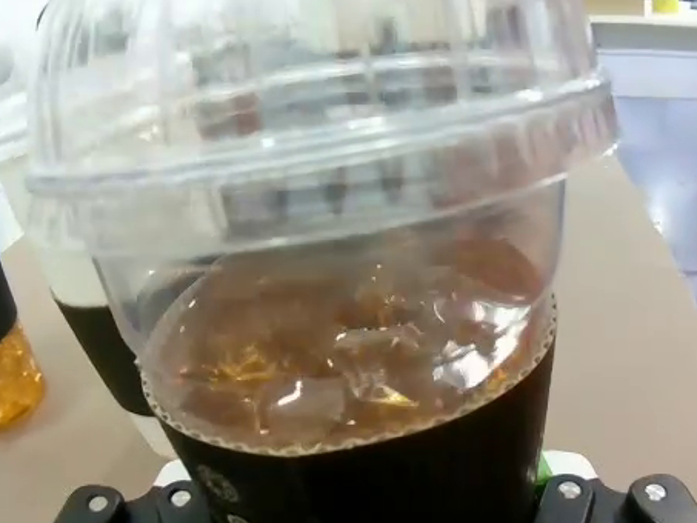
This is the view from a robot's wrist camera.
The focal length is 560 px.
Point [508, 420] has a depth from the camera of 7.3 centimetres.
The straight-line distance between point [323, 57] and point [577, 219] is 34.9 centimetres.
Of point [74, 377] and point [453, 506], the lower depth value goes to point [453, 506].
From the camera's viewpoint, the farther of point [323, 57] and point [90, 439] is point [90, 439].
